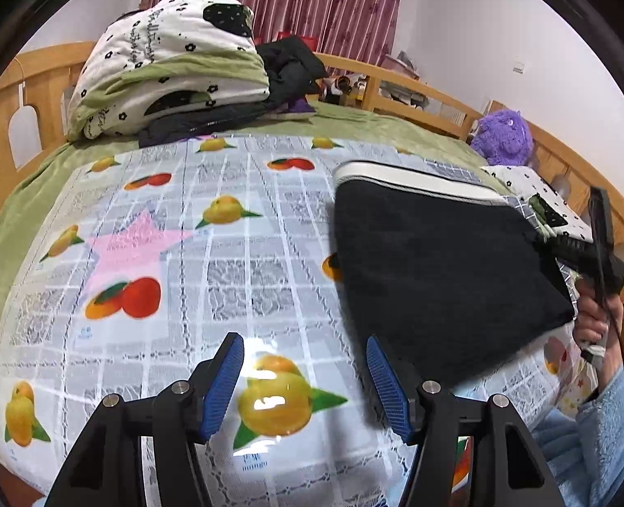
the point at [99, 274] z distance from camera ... 195mm
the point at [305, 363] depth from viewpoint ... 180mm
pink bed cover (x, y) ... no pink bed cover in this image
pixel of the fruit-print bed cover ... [228, 276]
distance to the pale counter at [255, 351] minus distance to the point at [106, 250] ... not in the image
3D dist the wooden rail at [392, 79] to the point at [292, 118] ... 630mm
